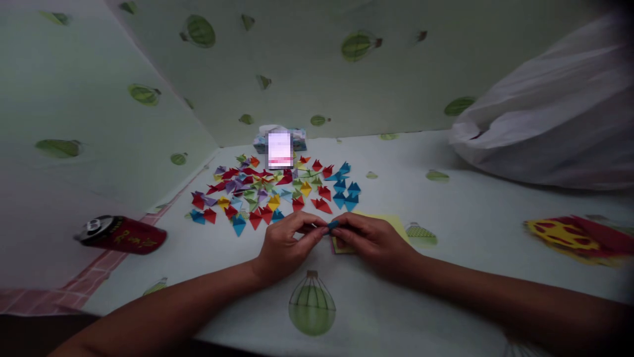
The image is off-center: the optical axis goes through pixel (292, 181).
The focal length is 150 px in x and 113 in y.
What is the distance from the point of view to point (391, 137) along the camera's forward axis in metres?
0.50

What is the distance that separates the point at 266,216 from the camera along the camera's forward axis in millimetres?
335

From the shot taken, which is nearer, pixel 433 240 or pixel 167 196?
pixel 433 240

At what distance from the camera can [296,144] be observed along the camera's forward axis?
493mm

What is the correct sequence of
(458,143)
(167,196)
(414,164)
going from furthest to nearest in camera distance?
(167,196) > (414,164) > (458,143)

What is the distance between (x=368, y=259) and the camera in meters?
0.20

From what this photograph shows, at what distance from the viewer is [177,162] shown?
0.48 meters

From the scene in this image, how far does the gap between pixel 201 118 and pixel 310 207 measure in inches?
23.24

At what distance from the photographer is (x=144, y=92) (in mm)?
389

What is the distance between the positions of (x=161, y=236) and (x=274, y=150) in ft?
1.31

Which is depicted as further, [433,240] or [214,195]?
[214,195]

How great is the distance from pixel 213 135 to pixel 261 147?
24.1 cm

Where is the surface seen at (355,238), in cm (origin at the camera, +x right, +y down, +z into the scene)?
(8.5, 10.2, 20.9)

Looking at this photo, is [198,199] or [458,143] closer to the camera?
[458,143]

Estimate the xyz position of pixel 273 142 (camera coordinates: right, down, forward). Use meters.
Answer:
(-0.062, -0.166, 0.498)

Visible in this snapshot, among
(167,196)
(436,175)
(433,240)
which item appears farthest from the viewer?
(167,196)

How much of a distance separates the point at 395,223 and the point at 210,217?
38.8 centimetres

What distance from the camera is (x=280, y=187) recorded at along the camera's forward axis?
1.323 feet

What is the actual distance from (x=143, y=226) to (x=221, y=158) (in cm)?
36.9

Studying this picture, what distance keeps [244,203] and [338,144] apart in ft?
1.25

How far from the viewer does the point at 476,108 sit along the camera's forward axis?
0.28 metres

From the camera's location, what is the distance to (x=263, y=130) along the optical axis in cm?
50.9

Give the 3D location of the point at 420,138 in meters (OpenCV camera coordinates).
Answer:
(0.392, -0.176, 0.473)
